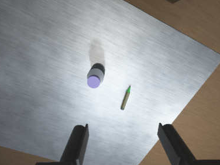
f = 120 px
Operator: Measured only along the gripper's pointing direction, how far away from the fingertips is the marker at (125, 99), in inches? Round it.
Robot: 11 in.
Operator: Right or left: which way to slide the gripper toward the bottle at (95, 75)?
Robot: Left.
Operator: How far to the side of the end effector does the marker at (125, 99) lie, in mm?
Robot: Right 35 mm.
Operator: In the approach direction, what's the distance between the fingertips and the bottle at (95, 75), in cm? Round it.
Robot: 19 cm.
